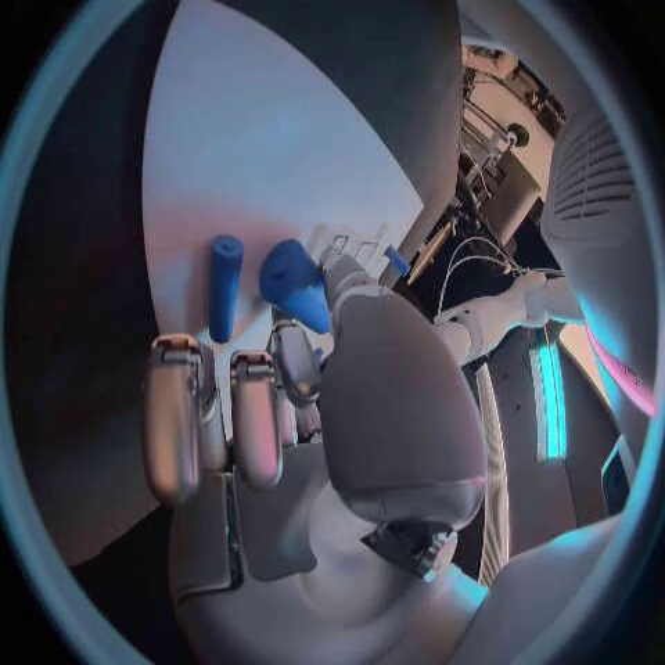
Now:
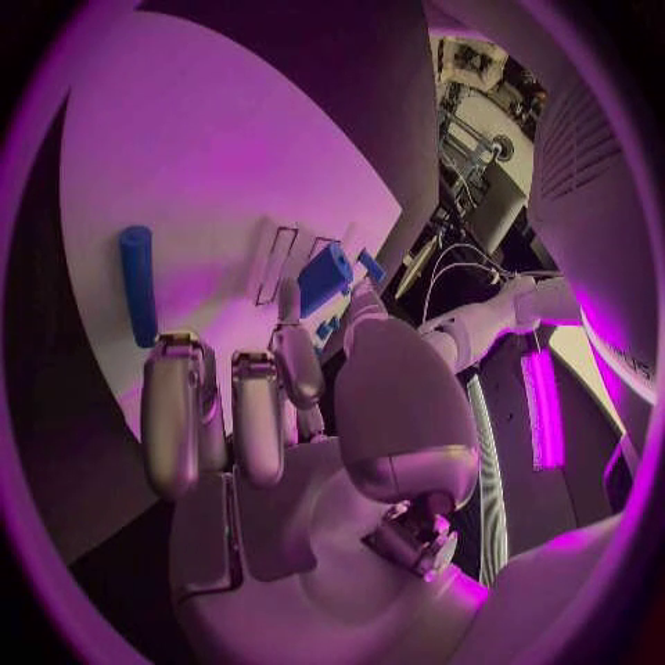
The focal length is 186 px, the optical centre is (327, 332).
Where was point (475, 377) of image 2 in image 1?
[485, 366]
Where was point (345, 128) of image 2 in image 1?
[389, 143]
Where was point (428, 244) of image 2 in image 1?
[442, 230]
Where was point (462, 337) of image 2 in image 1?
[475, 328]
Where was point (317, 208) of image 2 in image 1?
[360, 213]
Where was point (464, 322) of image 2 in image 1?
[478, 314]
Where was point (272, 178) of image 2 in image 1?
[330, 190]
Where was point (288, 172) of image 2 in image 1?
[343, 185]
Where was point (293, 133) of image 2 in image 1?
[350, 151]
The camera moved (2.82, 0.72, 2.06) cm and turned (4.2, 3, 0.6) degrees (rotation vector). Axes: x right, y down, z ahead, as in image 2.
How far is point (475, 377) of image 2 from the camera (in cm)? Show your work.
In image 1: (485, 366)
Lens distortion: too large to triangulate
Depth: about 268.9 cm
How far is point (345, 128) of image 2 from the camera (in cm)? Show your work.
In image 1: (389, 143)
Lens distortion: too large to triangulate
Depth: about 10.4 cm
